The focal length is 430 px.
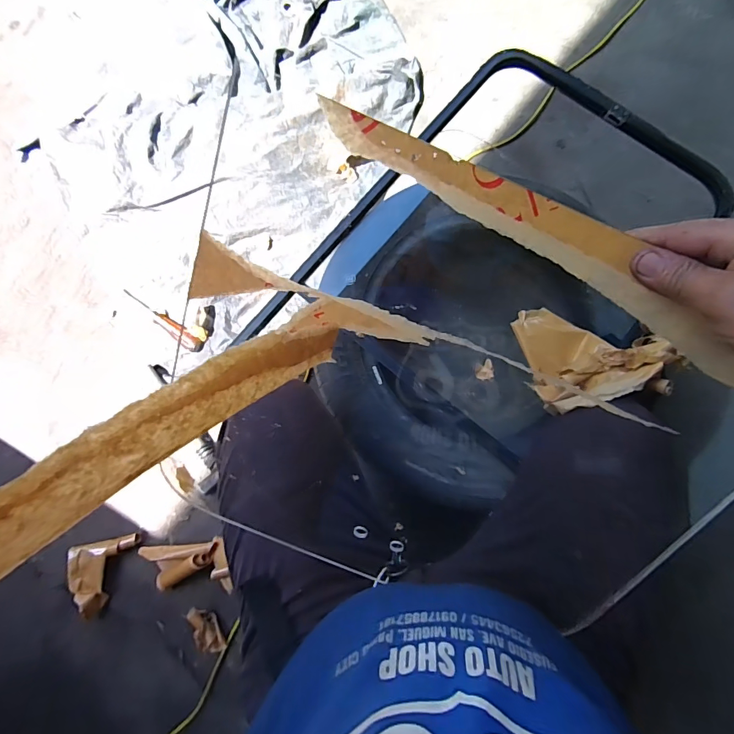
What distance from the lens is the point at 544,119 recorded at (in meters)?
0.87

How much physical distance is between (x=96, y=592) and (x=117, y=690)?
16.5 cm

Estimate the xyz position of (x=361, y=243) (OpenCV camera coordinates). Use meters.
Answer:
(-0.006, -0.201, 0.671)

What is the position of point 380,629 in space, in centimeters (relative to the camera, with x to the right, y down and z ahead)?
(1.1, 19.1, 33.0)

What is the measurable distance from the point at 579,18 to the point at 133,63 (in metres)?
1.02

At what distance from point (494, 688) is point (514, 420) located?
1.170 feet

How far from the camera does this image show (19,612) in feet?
2.81

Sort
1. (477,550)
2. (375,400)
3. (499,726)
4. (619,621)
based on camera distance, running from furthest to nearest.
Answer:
(375,400)
(477,550)
(619,621)
(499,726)

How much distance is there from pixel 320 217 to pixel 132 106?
1.692 feet

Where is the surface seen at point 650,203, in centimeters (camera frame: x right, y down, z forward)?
(60.2, -35.0, 85.9)

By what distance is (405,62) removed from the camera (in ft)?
2.96

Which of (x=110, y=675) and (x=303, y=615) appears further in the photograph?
(x=110, y=675)

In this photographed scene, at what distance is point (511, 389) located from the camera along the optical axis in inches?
23.15

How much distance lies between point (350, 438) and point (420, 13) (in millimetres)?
991

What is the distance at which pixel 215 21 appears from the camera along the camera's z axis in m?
0.92

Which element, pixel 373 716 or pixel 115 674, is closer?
pixel 373 716

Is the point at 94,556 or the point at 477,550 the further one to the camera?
the point at 94,556

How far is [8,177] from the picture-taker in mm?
939

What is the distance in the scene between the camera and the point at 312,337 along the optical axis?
28.5 cm

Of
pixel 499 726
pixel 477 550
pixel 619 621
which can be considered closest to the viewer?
pixel 499 726

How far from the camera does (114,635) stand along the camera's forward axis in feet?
2.61

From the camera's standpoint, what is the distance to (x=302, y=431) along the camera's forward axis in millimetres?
501

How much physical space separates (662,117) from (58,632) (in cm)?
156.9
